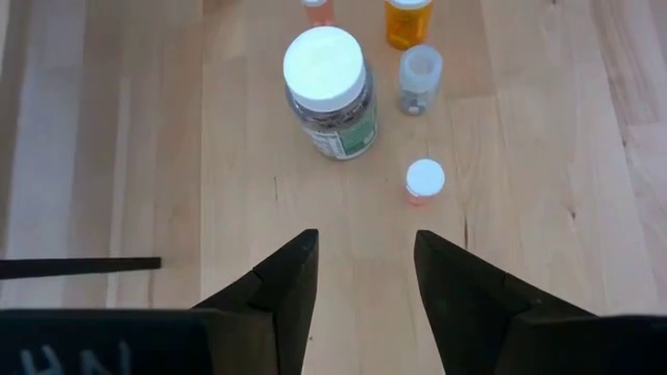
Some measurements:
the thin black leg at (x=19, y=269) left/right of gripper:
left
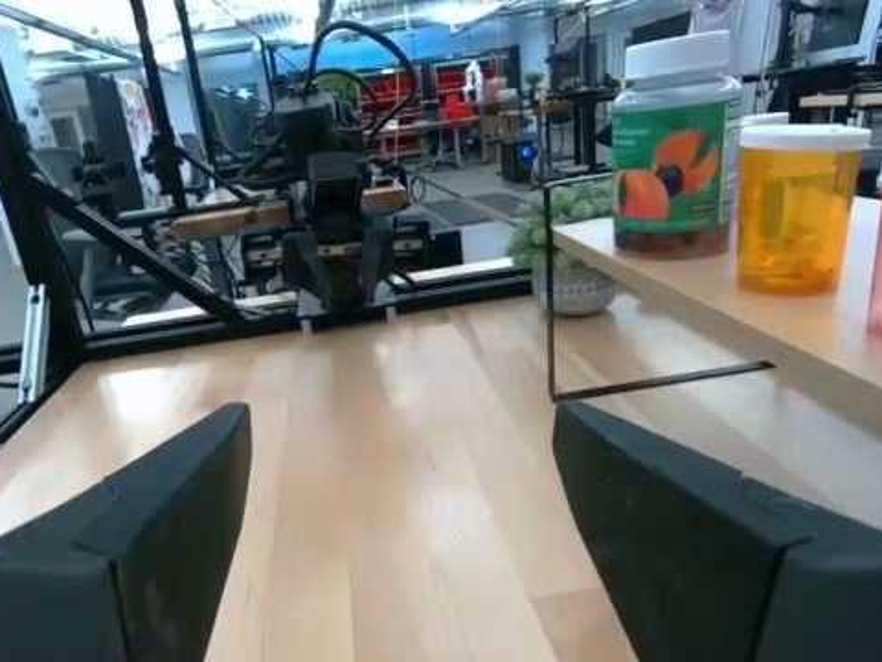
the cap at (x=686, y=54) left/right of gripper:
right
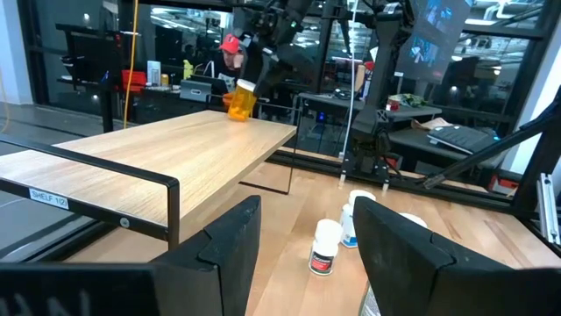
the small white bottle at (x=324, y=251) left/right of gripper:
right
